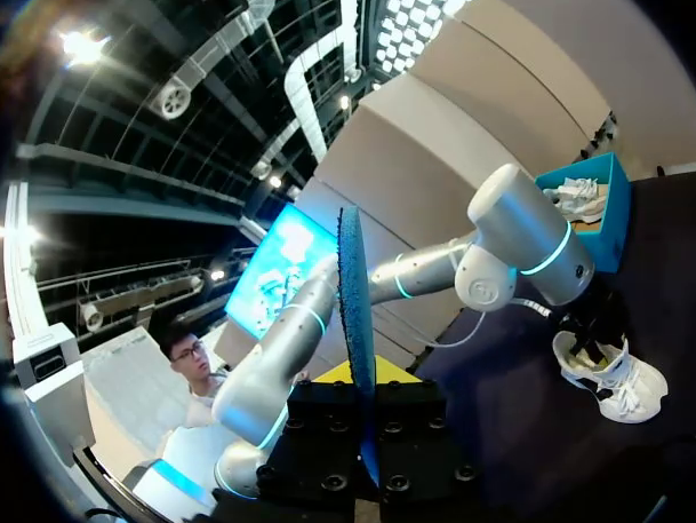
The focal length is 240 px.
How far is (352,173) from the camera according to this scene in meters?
1.79

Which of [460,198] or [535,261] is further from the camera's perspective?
[460,198]

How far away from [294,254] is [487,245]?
1554 millimetres

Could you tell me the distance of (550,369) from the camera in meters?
0.36

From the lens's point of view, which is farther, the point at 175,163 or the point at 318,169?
the point at 175,163

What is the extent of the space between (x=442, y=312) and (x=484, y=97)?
203.5 cm

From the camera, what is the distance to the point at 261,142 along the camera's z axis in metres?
5.89

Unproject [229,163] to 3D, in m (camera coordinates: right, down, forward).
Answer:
(-3.390, -2.765, 5.812)

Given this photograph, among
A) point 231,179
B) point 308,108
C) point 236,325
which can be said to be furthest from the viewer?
point 231,179

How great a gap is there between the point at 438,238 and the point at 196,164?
5.92 metres

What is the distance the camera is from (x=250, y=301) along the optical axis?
5.823ft

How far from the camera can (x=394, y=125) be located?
4.902 feet

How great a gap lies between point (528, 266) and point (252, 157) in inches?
291.23

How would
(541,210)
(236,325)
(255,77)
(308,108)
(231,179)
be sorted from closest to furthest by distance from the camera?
1. (541,210)
2. (236,325)
3. (255,77)
4. (308,108)
5. (231,179)

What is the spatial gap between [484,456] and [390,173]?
174.8 cm

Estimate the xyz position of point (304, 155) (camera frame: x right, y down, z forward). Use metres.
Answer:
(-1.433, -3.394, 7.117)

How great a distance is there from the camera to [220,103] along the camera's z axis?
403.7cm

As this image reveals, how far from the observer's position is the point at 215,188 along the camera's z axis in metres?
6.07

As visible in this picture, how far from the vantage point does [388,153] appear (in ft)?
5.34

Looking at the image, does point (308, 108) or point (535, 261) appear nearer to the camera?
point (535, 261)

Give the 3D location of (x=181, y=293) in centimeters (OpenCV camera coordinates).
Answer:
(-530.6, 94.8, 624.8)

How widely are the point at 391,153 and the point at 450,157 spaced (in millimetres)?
439

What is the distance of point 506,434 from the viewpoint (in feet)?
1.13
